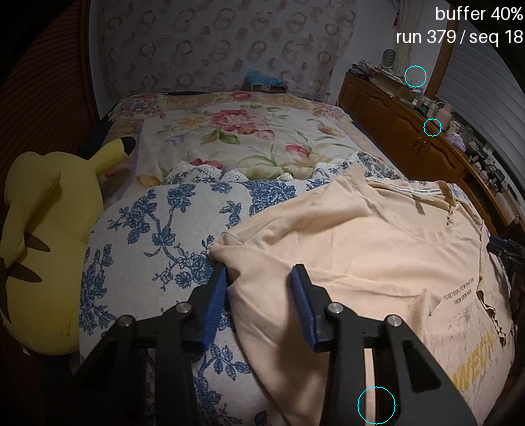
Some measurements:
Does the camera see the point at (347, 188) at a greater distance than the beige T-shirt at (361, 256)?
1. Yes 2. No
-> 1. Yes
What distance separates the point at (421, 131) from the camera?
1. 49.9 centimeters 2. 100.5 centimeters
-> 2. 100.5 centimeters
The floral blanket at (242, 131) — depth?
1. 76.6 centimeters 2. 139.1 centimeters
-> 1. 76.6 centimeters
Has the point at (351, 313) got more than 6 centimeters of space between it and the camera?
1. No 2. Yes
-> 2. Yes
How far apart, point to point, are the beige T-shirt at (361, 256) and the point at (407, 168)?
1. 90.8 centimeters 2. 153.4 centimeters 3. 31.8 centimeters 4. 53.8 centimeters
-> 2. 153.4 centimeters
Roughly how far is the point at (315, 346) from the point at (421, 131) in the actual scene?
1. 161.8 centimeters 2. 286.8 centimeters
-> 1. 161.8 centimeters
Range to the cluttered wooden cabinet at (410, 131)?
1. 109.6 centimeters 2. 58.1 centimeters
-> 1. 109.6 centimeters
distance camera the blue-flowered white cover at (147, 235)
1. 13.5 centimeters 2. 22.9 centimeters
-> 1. 13.5 centimeters
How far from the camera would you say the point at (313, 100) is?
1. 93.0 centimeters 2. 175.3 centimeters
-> 2. 175.3 centimeters
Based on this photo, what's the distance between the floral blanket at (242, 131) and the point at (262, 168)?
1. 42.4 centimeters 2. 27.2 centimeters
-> 2. 27.2 centimeters
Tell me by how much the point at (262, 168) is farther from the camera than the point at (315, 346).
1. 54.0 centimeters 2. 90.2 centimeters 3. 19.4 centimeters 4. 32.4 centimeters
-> 1. 54.0 centimeters
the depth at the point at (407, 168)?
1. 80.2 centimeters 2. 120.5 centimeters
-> 2. 120.5 centimeters
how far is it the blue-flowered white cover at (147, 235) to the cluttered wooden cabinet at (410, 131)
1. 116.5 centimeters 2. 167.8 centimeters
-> 2. 167.8 centimeters
